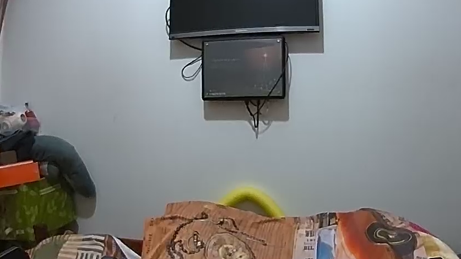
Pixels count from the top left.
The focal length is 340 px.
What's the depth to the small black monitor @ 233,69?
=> Approximately 60.2 inches
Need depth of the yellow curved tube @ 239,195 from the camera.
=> Approximately 66.0 inches
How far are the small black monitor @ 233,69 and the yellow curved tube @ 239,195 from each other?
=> Approximately 24.1 inches
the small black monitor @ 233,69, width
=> Approximately 15.5 inches
